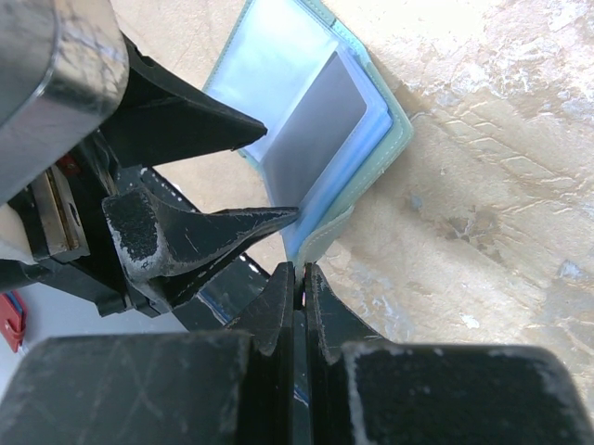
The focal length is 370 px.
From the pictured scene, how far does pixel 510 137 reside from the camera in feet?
0.538

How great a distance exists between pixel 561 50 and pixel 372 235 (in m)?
0.122

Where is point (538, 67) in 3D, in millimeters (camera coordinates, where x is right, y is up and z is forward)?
(99, 68, 152)

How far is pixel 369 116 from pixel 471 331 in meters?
0.128

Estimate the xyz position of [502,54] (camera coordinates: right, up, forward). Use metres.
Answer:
(0.087, 0.076, 0.158)

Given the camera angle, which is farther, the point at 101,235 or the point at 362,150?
the point at 362,150

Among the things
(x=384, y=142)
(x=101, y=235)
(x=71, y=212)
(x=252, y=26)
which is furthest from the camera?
(x=252, y=26)

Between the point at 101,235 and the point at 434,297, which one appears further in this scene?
the point at 434,297

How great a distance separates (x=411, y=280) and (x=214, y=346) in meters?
0.189

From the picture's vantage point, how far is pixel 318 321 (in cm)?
8.8

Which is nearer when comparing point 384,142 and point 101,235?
point 101,235

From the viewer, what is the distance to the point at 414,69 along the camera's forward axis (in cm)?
18.1

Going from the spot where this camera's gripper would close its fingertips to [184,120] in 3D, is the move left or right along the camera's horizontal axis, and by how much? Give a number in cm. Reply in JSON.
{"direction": "left", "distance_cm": 5.2}

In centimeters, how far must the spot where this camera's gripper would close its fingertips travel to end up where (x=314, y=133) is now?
8.0

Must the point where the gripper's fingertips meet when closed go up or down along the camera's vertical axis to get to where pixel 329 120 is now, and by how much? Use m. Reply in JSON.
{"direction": "up", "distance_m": 0.071}

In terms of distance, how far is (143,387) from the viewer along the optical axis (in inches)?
1.21

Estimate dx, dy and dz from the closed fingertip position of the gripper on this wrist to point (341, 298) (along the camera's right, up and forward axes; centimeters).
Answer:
(2.5, -2.8, 9.0)

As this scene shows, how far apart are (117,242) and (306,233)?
10.2 cm

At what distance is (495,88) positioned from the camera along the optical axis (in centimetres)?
16.3

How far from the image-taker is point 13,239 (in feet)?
0.261

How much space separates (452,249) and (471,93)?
0.254 feet

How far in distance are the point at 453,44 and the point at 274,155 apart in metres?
0.114

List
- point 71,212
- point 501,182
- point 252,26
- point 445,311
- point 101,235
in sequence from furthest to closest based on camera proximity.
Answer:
1. point 252,26
2. point 445,311
3. point 501,182
4. point 101,235
5. point 71,212

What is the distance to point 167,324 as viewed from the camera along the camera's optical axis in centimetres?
35.5

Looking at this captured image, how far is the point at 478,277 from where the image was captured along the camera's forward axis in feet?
0.612

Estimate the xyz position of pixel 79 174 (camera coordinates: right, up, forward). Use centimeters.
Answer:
(-6.4, 1.5, 10.4)

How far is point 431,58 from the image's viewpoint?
6.88 inches
